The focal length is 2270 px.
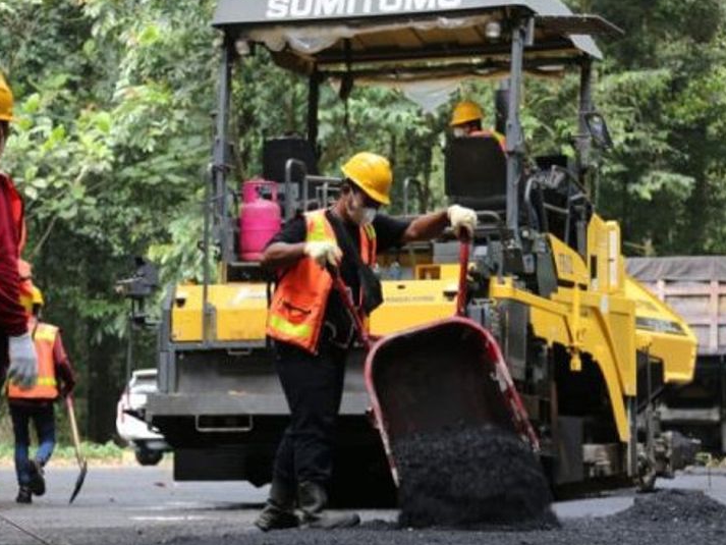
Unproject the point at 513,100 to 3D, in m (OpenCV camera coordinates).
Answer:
(0.95, -1.09, 14.30)

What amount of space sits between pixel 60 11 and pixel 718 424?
11396 mm

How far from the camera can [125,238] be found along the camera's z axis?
1228 inches

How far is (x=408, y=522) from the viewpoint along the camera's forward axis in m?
11.6

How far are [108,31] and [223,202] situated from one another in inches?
594

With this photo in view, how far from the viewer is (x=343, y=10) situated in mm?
14744

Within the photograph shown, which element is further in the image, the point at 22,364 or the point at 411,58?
the point at 411,58

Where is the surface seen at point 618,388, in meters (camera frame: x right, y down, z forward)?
(1.78, 0.81, 15.79)

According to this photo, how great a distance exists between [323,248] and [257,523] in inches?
60.8

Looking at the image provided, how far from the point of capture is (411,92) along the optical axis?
15.8 metres

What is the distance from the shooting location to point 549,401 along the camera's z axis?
14.5 metres

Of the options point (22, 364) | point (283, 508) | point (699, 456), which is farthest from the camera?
point (699, 456)

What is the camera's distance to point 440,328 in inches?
465

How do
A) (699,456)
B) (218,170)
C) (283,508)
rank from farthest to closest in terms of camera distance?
1. (699,456)
2. (218,170)
3. (283,508)

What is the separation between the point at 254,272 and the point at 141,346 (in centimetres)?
2553

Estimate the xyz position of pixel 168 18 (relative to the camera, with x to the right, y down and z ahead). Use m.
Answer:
(-2.33, -3.04, 27.29)

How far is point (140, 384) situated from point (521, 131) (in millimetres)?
15149

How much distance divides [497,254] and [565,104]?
15709 mm

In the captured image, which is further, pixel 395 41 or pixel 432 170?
pixel 432 170

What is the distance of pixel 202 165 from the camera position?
2882cm

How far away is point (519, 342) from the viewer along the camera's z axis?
13647 millimetres

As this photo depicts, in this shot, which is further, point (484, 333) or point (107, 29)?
point (107, 29)

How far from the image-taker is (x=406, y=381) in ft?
39.4
